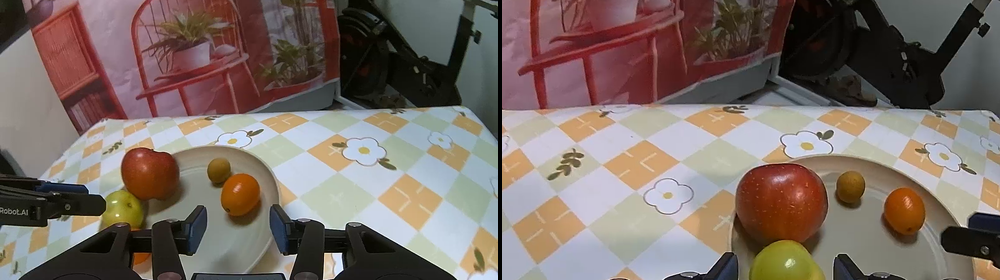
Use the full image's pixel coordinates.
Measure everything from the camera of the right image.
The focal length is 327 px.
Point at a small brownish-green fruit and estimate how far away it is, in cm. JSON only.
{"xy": [850, 187], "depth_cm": 28.1}
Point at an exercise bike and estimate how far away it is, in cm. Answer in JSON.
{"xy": [900, 42], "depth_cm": 97.3}
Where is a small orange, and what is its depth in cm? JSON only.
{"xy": [905, 211], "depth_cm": 26.1}
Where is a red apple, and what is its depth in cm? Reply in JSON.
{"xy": [781, 204], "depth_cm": 20.8}
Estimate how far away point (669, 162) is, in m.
0.304
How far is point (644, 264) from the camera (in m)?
0.223
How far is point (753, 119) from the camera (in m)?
0.379
